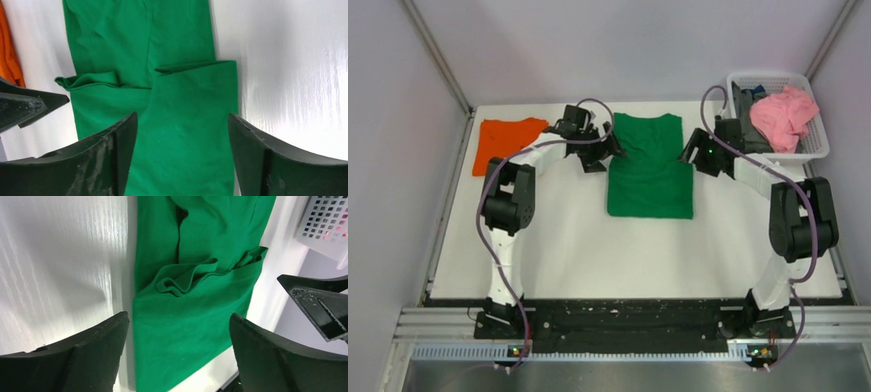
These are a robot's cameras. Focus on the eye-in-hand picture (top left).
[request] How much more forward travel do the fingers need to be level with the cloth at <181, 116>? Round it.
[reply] 3 cm.
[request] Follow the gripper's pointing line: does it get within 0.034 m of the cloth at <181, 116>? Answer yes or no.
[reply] No.
